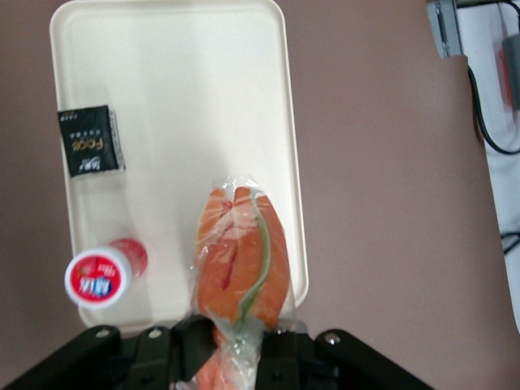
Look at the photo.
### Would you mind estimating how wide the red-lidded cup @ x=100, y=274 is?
Approx. 52mm.

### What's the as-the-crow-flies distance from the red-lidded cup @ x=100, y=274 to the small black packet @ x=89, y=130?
Approx. 154mm.

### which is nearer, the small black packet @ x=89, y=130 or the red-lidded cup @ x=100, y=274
The red-lidded cup.

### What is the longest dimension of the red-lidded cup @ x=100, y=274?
Approx. 91mm.

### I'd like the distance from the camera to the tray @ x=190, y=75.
Approx. 370mm.

